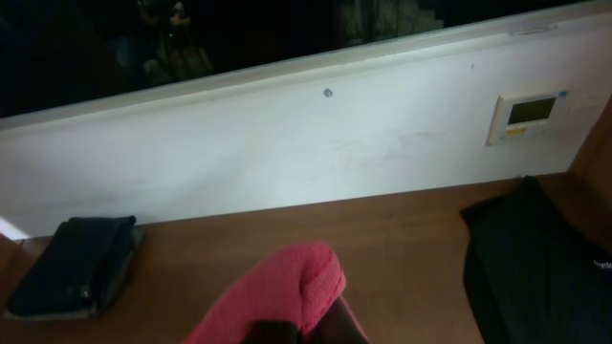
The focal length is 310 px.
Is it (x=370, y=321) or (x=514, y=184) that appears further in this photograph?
(x=514, y=184)

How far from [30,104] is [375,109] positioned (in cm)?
79.9

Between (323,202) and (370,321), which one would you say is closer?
(370,321)

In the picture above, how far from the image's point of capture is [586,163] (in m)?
0.736

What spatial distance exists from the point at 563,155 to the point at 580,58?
263 mm

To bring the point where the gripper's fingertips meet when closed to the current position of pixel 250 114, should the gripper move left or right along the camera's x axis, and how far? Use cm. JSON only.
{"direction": "left", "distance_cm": 11.3}

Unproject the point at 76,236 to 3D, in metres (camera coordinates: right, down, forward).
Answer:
(-0.634, 0.183, 0.858)

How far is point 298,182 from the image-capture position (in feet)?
2.653

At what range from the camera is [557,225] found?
0.668 meters

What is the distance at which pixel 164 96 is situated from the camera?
2.113 feet

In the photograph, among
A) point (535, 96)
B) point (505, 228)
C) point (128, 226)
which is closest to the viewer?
point (535, 96)

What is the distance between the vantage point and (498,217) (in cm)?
70.7

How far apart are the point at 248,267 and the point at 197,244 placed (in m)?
0.177

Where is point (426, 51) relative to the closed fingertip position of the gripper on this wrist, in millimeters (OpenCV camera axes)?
(227, -255, 471)

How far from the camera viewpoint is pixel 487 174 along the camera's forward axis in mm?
786

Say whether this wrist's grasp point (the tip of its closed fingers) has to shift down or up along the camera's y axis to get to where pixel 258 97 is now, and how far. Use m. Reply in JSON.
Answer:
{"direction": "up", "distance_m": 0.185}

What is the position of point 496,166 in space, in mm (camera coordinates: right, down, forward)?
(482, -10, 767)

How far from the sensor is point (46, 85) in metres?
0.690

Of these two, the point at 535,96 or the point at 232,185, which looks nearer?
the point at 535,96

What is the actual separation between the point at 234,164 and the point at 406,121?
0.416 m

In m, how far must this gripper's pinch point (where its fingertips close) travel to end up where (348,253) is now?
0.670

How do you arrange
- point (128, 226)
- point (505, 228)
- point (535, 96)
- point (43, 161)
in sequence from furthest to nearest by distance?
point (128, 226) → point (43, 161) → point (505, 228) → point (535, 96)

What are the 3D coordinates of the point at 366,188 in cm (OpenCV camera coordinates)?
(16.9, 4.7, 82.7)

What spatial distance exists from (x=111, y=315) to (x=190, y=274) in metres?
0.203

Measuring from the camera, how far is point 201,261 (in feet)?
2.639

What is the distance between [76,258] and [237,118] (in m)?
0.583

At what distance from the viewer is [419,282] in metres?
0.654
